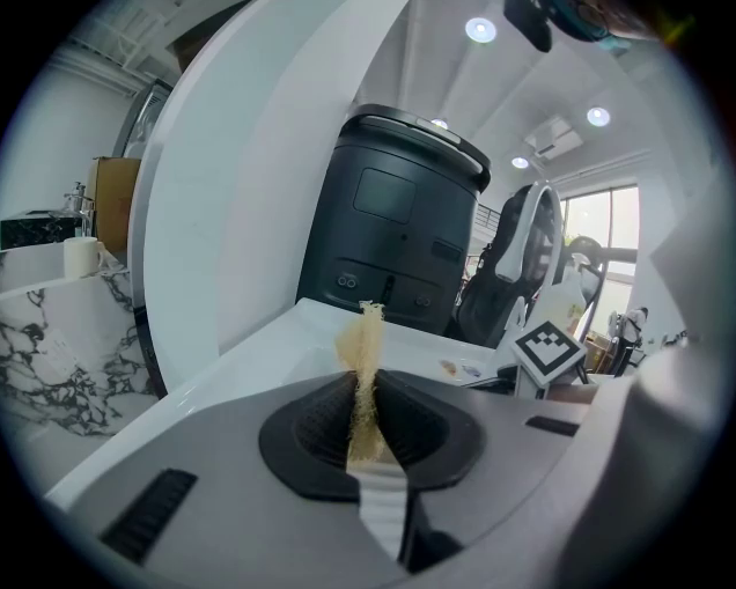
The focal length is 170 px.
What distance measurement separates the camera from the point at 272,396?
0.070m

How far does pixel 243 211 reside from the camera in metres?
0.162

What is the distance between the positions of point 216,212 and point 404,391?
8.75 inches

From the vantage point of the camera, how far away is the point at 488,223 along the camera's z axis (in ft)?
17.516

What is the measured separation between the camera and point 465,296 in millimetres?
710

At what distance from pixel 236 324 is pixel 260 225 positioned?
0.142 m

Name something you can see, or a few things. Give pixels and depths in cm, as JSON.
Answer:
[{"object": "thin tan scrub cloth", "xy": [365, 385], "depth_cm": 10.2}, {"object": "black bin", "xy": [398, 236], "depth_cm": 44.9}]

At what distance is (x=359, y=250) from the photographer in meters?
0.451

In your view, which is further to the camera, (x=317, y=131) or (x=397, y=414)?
(x=317, y=131)

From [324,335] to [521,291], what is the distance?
82.1 cm

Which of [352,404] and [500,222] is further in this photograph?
[500,222]

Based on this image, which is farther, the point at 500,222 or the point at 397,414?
the point at 500,222

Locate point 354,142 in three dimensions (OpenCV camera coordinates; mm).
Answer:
(-36, -420, 388)

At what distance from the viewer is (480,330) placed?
0.677 metres

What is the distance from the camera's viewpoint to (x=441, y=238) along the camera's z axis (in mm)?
469

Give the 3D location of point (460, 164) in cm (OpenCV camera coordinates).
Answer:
(27.3, -38.0, 40.5)

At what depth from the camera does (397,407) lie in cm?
8.3

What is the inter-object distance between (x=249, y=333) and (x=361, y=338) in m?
0.232
